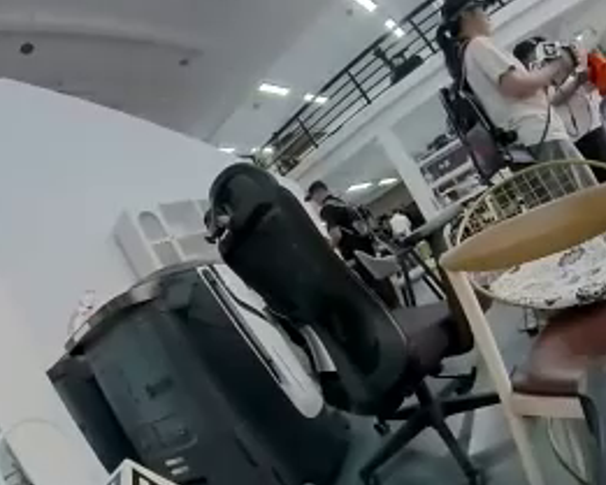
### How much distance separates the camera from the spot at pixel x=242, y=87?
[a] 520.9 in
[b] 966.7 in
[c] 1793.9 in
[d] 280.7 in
d

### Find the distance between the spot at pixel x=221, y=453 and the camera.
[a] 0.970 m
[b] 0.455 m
a

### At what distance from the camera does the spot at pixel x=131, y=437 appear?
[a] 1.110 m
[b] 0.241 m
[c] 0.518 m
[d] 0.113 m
a

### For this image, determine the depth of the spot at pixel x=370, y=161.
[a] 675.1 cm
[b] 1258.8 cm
a

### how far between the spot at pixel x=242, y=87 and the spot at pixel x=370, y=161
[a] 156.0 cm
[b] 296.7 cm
b

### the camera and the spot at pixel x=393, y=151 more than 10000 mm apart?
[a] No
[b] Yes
a

